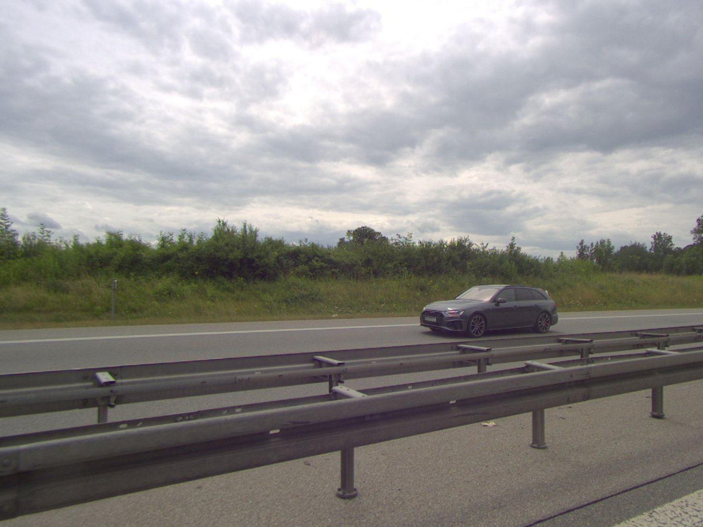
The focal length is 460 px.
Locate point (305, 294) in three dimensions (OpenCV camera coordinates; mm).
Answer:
(-2106, 1353, 21440)

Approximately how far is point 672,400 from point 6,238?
2321 centimetres

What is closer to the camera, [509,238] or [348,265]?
[348,265]

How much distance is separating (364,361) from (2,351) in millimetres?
7843

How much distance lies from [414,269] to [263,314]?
14.0 meters

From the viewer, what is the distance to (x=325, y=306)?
2065 centimetres

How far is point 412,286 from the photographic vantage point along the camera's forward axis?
82.6 feet

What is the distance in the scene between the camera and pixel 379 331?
12660 millimetres

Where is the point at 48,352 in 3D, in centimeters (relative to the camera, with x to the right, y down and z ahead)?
(-571, 163, 879)

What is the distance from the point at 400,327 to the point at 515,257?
69.1ft

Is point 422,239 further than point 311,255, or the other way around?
point 422,239

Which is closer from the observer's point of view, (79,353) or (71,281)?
(79,353)

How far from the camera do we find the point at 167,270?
2032 centimetres

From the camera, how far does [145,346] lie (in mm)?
9628

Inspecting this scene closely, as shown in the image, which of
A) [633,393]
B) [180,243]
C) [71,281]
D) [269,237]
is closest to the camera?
[633,393]

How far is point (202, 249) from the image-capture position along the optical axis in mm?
21128

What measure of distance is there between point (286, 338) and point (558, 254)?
3008 cm

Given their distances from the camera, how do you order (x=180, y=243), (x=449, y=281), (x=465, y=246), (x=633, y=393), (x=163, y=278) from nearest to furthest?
(x=633, y=393), (x=163, y=278), (x=180, y=243), (x=449, y=281), (x=465, y=246)

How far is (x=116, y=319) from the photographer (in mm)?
13702

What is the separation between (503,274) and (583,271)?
10216mm

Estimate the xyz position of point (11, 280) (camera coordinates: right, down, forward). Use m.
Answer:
(-12.71, 0.61, 17.44)

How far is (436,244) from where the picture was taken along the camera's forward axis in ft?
97.6

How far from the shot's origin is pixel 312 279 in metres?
23.6
